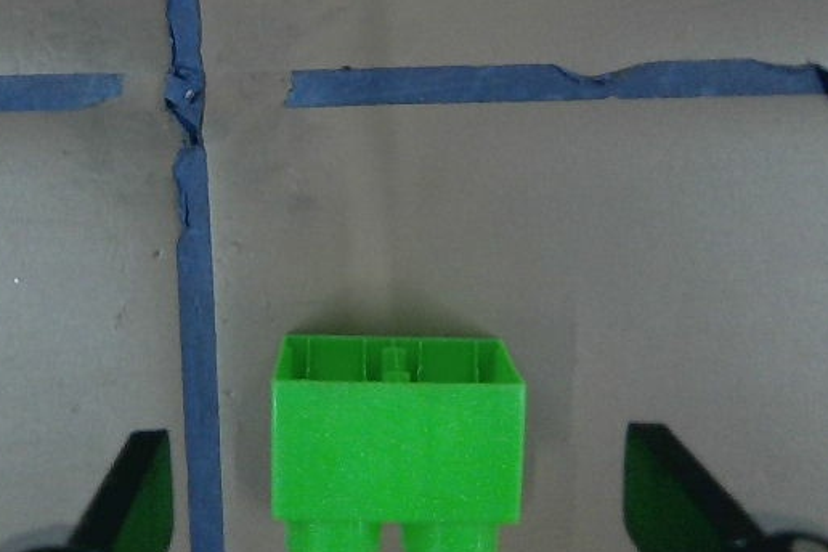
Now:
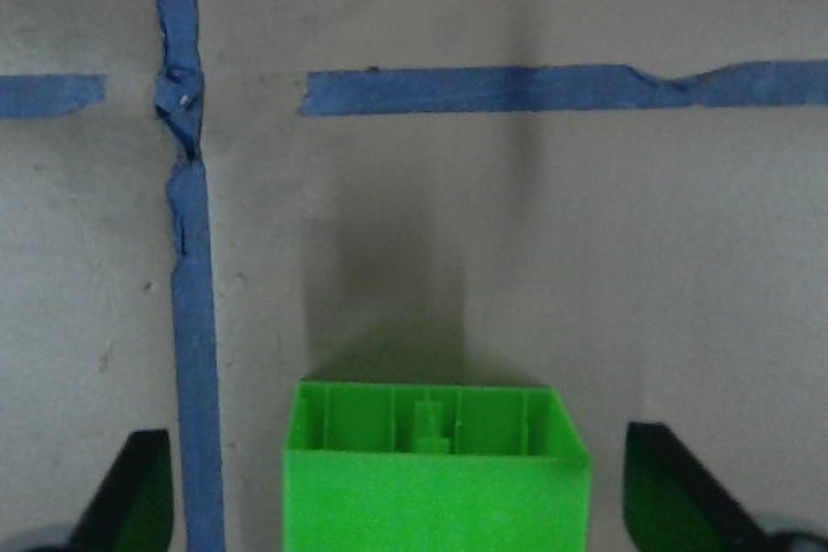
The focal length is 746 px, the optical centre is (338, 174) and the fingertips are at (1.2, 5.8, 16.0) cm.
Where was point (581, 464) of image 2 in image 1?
[516, 389]
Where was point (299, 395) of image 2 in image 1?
[285, 345]
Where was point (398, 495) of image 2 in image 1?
[366, 417]
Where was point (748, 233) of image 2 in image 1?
[658, 205]
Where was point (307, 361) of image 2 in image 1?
[291, 318]
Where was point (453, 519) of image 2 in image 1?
[411, 438]
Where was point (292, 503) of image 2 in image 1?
[279, 428]
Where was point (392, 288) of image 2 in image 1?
[362, 254]
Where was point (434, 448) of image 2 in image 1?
[396, 379]
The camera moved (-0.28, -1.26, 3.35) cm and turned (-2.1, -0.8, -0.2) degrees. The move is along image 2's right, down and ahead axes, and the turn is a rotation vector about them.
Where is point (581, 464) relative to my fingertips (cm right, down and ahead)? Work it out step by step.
Match in image 1: (516, 389)
Lens distortion: small
Corrected for the turn = (516, 389) rotated by (2.1, 0.8, 0.2) degrees = (525, 361)
Shift in y = 361 - 464 = -103 px
Pixels from centre = 361 - 174 = 187 px
Depth = (focal length × move down - pixels from centre × move ahead) / shift = (746 × (-1.26) - 187 × 3.35) / (-103) = (-939.96 - 626.45) / (-103) = -1566.41 / (-103) = 15.2 cm
Right of the camera = (x - centre x) × depth / focal length = (581 - 338) × 15.2 / 746 = 5.0 cm
Down from the camera = (y - centre y) × depth / focal length = (464 - 174) × 15.2 / 746 = 5.9 cm
Offset = (right, down, depth) - fingertips = (5.0, 5.9, 15.2) - (1.2, 5.8, 16.0) = (3.8, 0.1, -0.8) cm
If I closed now, would that point be between the fingertips? maybe
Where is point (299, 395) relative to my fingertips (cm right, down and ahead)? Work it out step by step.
Match in image 1: (285, 345)
Lens distortion: small
Corrected for the turn = (285, 345) rotated by (2.1, 0.8, 0.2) degrees = (295, 316)
Shift in y = 316 - 395 = -79 px
Pixels from centre = 316 - 174 = 142 px
Depth = (focal length × move down - pixels from centre × move ahead) / shift = (746 × (-1.26) - 142 × 3.35) / (-79) = (-939.96 - 475.7) / (-79) = -1415.66 / (-79) = 17.9 cm
Right of the camera = (x - centre x) × depth / focal length = (299 - 338) × 17.9 / 746 = -0.9 cm
Down from the camera = (y - centre y) × depth / focal length = (395 - 174) × 17.9 / 746 = 5.3 cm
Offset = (right, down, depth) - fingertips = (-0.9, 5.3, 17.9) - (1.2, 5.8, 16.0) = (-2.1, -0.5, 1.9) cm
If I closed now, would that point be between the fingertips? no
